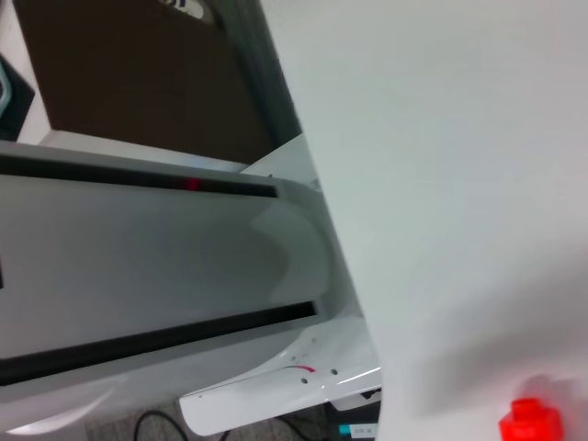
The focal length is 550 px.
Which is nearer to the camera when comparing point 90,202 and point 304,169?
point 90,202

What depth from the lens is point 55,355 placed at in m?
0.375

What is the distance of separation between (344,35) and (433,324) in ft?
0.399

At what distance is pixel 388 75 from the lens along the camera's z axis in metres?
0.219

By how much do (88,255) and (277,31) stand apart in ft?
0.847

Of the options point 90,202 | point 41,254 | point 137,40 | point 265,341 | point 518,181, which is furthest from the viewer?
point 137,40

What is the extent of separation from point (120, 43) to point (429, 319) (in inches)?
33.16

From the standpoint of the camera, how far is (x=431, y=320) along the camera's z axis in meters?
0.210

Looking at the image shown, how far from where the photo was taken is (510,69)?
0.633 ft

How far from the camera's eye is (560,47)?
184 millimetres

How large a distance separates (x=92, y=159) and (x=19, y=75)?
34.3cm

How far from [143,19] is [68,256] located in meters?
0.713

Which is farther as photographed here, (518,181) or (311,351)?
(311,351)

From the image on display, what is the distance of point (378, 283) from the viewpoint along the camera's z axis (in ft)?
0.729

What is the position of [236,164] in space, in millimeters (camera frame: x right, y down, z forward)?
(-116, -105, 1019)

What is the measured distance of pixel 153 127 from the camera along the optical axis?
0.868 m

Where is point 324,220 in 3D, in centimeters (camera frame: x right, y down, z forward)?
(3.2, -0.3, 72.2)

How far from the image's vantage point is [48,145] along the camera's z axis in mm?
724

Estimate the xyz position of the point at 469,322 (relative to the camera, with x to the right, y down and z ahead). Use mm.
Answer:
(61, 36, 202)

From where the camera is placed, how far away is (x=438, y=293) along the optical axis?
208mm

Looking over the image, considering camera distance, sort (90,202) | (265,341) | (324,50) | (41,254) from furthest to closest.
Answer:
(265,341)
(90,202)
(41,254)
(324,50)

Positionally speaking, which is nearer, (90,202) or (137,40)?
(90,202)

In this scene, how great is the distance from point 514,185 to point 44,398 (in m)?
0.325
